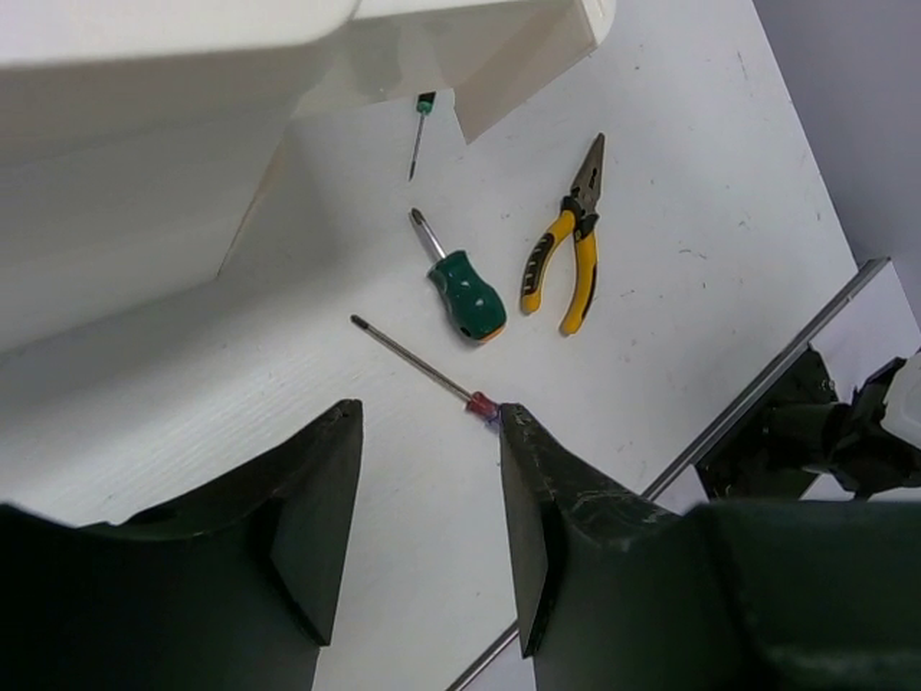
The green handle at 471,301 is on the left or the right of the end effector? Right.
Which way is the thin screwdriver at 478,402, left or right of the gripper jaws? Right.
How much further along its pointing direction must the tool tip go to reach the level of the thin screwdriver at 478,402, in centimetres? 13.5 cm.
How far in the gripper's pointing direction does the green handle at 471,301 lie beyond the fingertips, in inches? 6.8 in.
